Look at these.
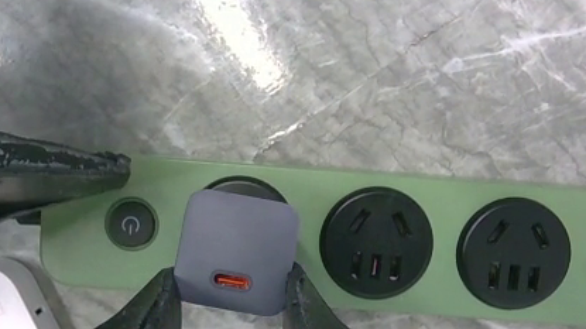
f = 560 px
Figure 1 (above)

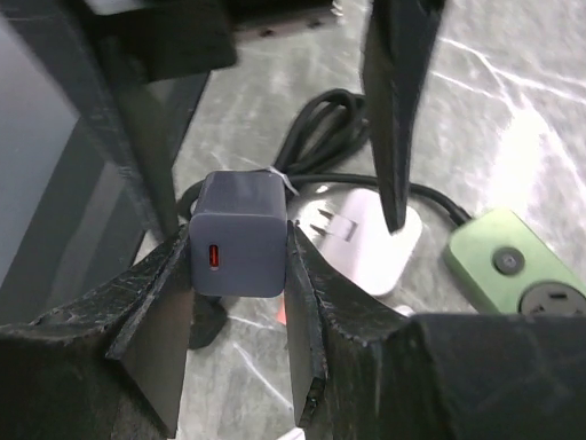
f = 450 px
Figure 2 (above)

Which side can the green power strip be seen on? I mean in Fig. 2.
right
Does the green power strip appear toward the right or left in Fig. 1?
left
